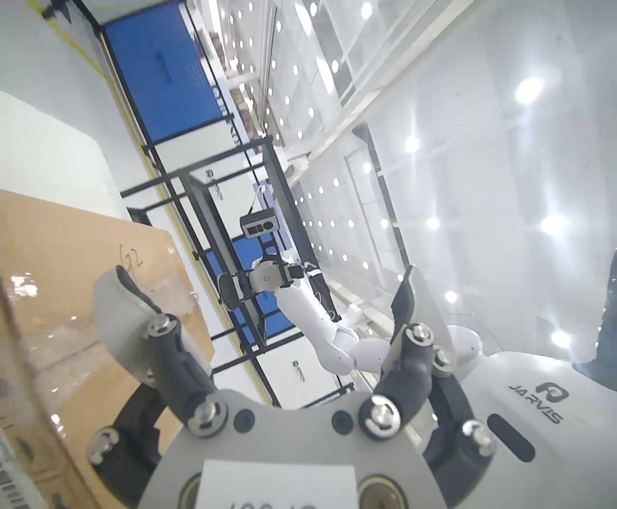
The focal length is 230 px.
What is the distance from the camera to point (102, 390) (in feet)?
0.518

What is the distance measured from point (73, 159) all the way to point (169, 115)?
289.1cm

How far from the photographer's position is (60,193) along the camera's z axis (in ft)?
1.309

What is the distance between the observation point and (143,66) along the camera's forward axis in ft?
8.317

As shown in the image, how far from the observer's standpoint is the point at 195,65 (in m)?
2.628

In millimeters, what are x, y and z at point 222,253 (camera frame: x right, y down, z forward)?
(-296, -22, 941)

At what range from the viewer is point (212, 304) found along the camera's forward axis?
119.62 inches

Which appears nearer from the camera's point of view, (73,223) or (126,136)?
(73,223)

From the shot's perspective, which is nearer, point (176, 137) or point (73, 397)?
point (73, 397)

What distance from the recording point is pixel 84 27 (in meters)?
2.122

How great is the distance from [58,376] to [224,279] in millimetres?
243

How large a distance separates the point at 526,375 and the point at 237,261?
112.8 centimetres

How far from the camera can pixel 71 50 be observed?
1.751 metres

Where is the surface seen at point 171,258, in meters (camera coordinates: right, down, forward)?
(-0.214, -0.001, 0.397)

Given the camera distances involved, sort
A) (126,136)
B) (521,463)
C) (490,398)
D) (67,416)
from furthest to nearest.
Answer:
(126,136), (490,398), (521,463), (67,416)

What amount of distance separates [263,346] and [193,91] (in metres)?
3.137

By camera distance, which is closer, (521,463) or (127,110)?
(521,463)

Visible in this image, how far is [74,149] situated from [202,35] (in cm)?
332.1

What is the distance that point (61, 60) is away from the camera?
1567mm

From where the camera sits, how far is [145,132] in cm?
268.9

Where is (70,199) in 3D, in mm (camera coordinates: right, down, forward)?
(-434, -115, 421)

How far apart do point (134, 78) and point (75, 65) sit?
899 millimetres

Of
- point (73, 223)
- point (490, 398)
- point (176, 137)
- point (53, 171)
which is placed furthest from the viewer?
point (176, 137)
